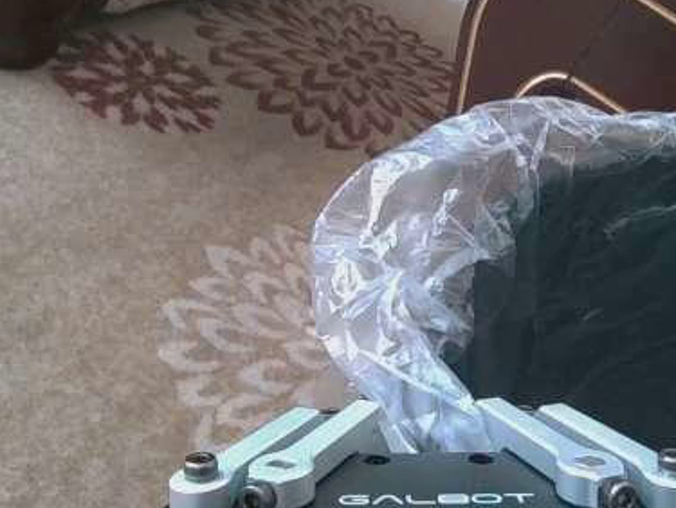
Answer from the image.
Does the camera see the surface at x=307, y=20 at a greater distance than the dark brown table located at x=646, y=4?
Yes.
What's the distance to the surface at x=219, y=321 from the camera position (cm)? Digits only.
68.6
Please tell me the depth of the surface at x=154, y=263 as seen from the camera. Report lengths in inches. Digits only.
27.7
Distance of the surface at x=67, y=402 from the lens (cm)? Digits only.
56.4
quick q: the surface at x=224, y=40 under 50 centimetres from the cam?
No.
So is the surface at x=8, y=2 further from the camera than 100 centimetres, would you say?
No.
